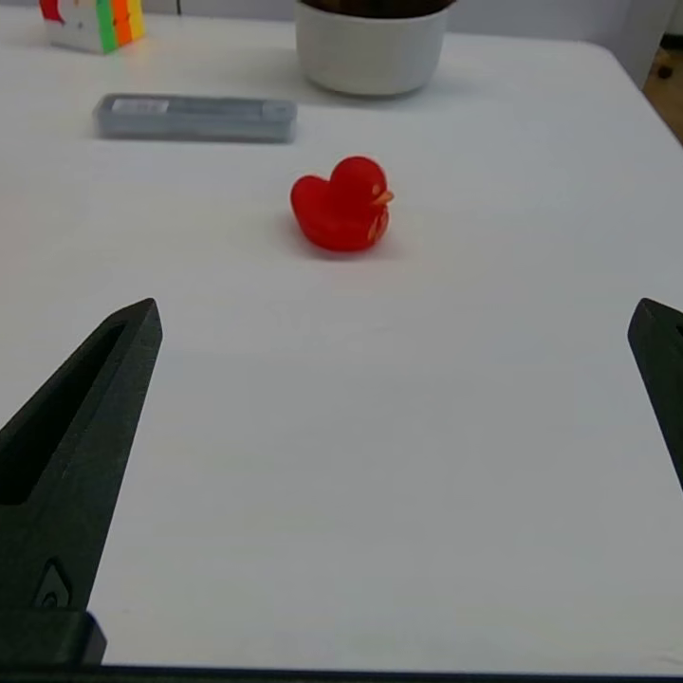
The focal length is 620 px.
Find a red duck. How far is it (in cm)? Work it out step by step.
Pixel: (341, 205)
Endpoints: (300, 228), (388, 190)
Apparent span = √((388 - 300)² + (228 - 190)²) = 96 px
Physical span ≈ 4.7 cm
Depth = focal length × physical span / apparent span = 620 × 4.7 / 96 = 30.4 cm
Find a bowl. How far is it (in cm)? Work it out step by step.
Pixel: (370, 58)
Endpoints: (297, 47), (440, 53)
Apparent span = √((440 - 297)² + (53 - 47)²) = 143 px
Physical span ≈ 10.3 cm
Depth = focal length × physical span / apparent span = 620 × 10.3 / 143 = 44.7 cm
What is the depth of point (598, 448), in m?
0.228
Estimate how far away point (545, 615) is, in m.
0.180
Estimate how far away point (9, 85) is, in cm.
44.6
